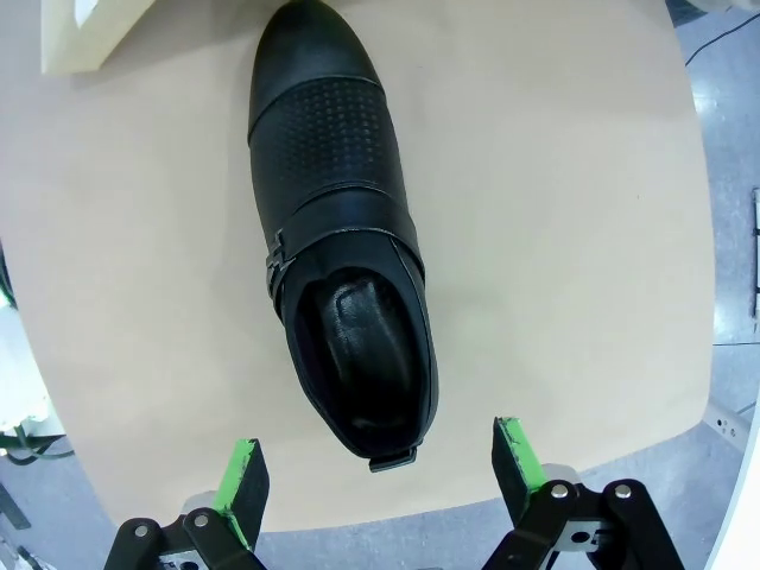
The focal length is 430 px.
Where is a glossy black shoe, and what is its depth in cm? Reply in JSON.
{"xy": [344, 261], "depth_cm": 17.6}
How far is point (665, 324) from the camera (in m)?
0.293
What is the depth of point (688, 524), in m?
1.434
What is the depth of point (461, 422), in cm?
30.8
